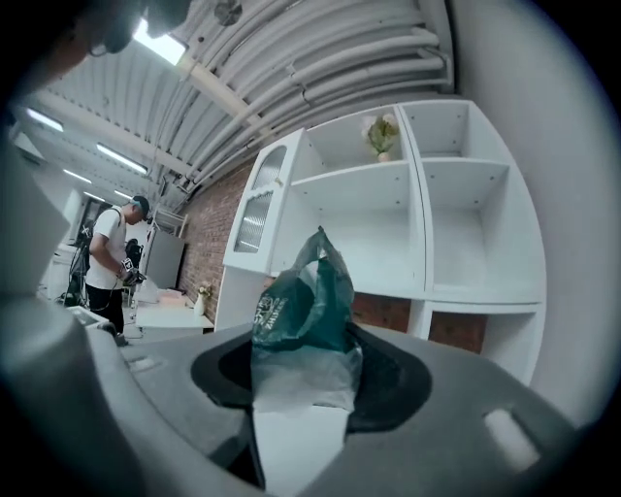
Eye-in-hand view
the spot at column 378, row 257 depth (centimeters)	52.1
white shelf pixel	column 360, row 175
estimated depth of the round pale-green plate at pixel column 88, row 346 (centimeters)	Not visible.
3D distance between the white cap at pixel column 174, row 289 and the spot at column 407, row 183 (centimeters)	Not in view.
